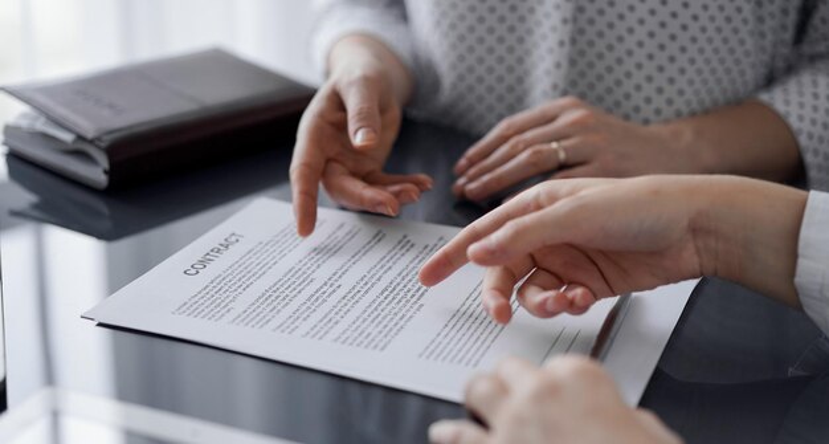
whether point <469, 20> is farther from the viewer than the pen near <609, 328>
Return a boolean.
true
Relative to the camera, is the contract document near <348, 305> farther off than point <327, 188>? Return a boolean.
false
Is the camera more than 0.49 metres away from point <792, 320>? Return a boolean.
true
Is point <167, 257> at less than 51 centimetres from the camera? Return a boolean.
false
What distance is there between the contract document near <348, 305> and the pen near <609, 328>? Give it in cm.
13.2 centimetres
